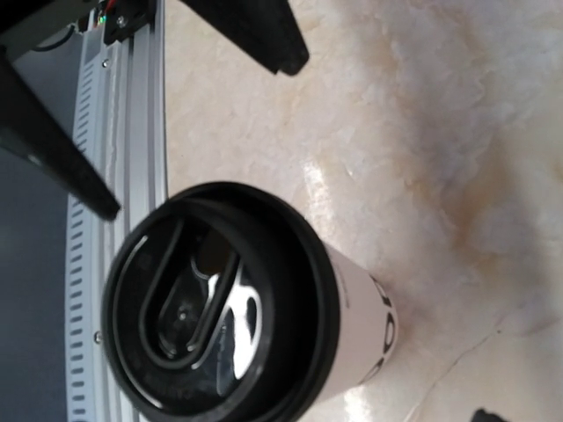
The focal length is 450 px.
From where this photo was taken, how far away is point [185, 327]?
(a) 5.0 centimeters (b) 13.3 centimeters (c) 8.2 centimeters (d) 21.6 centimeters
(b) 13.3 centimeters
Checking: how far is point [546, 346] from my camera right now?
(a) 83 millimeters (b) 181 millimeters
(b) 181 millimeters
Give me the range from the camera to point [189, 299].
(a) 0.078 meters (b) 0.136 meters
(b) 0.136 meters
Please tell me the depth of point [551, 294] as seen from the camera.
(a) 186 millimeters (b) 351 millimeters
(a) 186 millimeters
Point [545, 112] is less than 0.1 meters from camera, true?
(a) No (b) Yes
(a) No
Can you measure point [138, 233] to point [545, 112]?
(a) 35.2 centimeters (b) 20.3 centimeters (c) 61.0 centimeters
(b) 20.3 centimeters
